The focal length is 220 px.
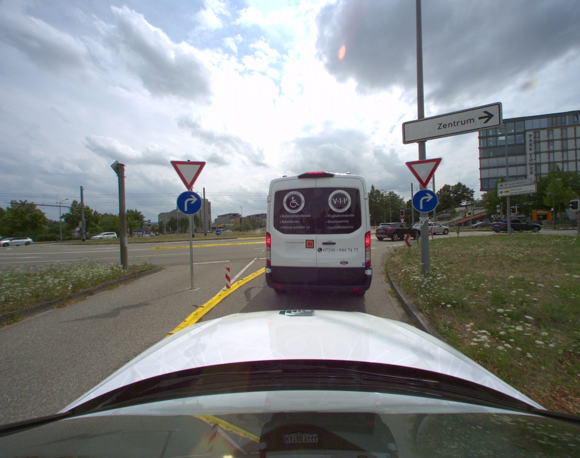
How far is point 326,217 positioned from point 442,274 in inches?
146

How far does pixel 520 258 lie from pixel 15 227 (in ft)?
248

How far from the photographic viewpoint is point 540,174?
48.6m

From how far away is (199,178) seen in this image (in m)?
5.70

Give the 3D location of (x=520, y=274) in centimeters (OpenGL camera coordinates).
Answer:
(558, -113, -535)

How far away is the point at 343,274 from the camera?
387 centimetres

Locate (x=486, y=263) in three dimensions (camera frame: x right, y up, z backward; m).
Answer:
(5.97, -1.10, -6.75)

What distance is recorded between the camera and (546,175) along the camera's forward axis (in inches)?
2279

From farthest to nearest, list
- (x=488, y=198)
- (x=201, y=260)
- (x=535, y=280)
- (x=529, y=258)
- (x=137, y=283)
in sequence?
(x=488, y=198), (x=201, y=260), (x=529, y=258), (x=137, y=283), (x=535, y=280)

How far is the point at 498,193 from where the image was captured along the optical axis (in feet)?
64.2

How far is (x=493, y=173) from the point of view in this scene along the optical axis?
60553 mm

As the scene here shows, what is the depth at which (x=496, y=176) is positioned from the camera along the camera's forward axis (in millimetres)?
60211

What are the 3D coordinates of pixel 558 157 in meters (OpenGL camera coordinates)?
(69.90, 18.44, -57.30)

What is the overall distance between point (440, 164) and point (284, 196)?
4148 mm

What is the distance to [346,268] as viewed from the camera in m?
3.77

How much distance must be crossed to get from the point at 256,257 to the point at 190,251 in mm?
6116

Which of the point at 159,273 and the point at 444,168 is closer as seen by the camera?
the point at 444,168

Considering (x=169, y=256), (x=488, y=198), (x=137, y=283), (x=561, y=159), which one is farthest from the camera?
(x=561, y=159)

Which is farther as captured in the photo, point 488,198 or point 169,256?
point 488,198

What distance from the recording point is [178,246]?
1839 cm

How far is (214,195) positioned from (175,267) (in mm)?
4465

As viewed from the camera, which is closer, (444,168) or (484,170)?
(444,168)

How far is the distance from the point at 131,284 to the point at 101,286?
67cm
